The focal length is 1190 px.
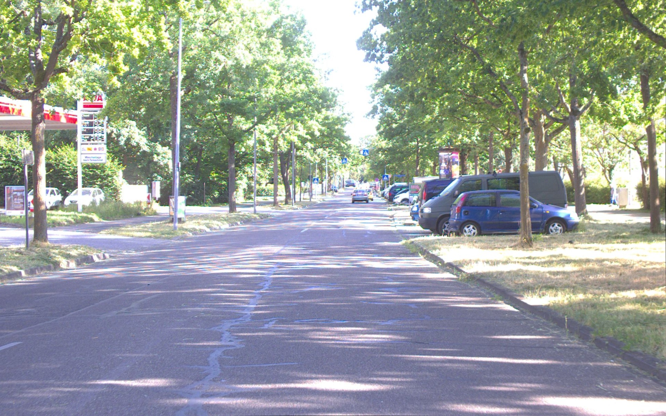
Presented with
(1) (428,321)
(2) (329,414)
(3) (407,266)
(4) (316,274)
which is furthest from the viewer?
(3) (407,266)

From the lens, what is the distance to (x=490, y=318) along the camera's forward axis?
14244 millimetres

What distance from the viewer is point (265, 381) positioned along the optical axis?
9.32 m

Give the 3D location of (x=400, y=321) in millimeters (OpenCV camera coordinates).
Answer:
(819, 1366, 13924)

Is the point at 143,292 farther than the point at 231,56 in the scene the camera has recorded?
No

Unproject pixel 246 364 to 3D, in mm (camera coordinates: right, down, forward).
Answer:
(-725, 1376, 10271)

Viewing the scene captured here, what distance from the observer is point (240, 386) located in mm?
9096

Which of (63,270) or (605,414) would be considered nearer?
(605,414)

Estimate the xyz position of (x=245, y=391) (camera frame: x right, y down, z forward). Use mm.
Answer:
(-642, 1397, 8914)

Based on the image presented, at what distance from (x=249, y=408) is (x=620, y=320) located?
19.8 feet

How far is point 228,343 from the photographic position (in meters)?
11.7

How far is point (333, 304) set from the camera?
15.8 meters

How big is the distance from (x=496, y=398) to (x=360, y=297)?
8088mm

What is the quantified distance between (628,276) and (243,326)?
8.22m

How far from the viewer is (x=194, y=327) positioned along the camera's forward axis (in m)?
13.0

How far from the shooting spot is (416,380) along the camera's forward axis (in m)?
9.45

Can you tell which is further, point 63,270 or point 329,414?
point 63,270

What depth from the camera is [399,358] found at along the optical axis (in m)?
10.7

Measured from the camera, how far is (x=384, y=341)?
11.8m

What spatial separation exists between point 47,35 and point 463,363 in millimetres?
22535

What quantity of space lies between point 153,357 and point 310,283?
884 cm

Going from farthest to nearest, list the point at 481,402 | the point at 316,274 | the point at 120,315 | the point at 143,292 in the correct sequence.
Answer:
the point at 316,274 → the point at 143,292 → the point at 120,315 → the point at 481,402

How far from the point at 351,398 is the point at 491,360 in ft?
7.96
